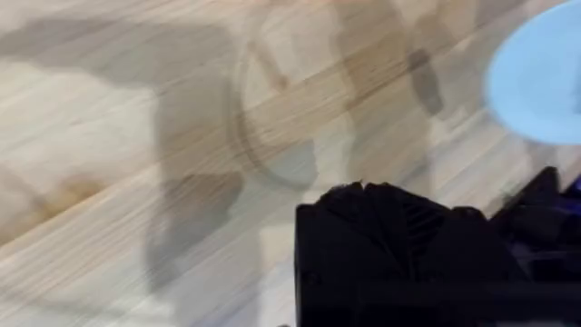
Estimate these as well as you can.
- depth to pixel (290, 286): 32.5 centimeters
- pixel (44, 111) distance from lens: 21.0 centimeters
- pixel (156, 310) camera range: 27.0 centimeters
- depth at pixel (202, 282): 28.3 centimeters
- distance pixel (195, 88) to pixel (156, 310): 18.1 centimeters
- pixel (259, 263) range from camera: 30.4 centimeters
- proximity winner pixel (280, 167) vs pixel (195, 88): Pixel (195, 88)
